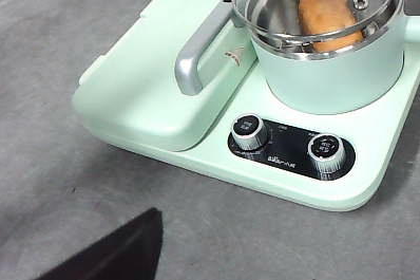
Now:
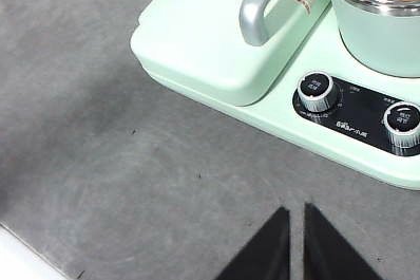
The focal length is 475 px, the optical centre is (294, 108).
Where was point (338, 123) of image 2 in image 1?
[269, 157]
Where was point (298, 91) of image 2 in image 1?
[232, 133]
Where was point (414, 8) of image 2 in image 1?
[326, 53]
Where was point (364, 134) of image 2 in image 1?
[293, 165]
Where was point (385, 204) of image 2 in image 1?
[317, 230]
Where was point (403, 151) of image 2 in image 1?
[327, 176]
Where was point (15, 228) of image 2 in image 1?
out of view
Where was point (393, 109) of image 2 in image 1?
[315, 140]
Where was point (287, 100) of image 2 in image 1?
[223, 142]
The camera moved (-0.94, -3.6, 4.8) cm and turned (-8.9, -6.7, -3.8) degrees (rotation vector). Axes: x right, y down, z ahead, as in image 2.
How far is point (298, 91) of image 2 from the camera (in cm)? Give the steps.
Same point in image 1: (232, 133)
Lens distortion: small
Corrected for the turn = (232, 133) rotated by (8.9, 6.7, 3.8) degrees = (289, 57)
Disparity in y = 57 - 91 = -34 px
Pixels from centre = 57 - 108 = -51 px
Depth = (focal length · move down - pixels from centre · move ahead) / disparity = (475 · (-3.6) - (-51) · 4.8) / (-34) = (-1710 - (-244.8)) / (-34) = -1465.2 / (-34) = 43.1 cm
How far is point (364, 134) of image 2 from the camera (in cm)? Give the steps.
Same point in image 1: (293, 165)
Lens distortion: small
Corrected for the turn = (293, 165) rotated by (8.9, 6.7, 3.8) degrees = (347, 93)
Disparity in y = 93 - 134 = -41 px
Pixels from centre = 93 - 108 = -15 px
Depth = (focal length · move down - pixels from centre · move ahead) / disparity = (475 · (-3.6) - (-15) · 4.8) / (-41) = (-1710 - (-72)) / (-41) = -1638 / (-41) = 40.0 cm
